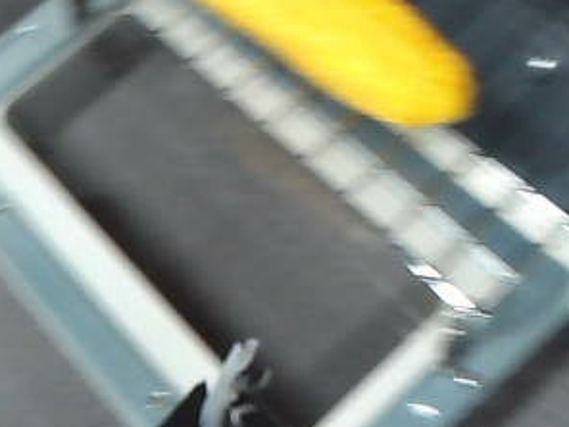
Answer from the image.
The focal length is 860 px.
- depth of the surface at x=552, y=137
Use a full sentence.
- The range from the camera to the surface at x=552, y=137 is 40.2 cm.
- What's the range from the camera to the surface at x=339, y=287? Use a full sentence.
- The surface at x=339, y=287 is at a depth of 39.8 cm.
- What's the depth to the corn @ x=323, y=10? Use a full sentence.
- Seen from the camera, the corn @ x=323, y=10 lies at a depth of 33.1 cm.
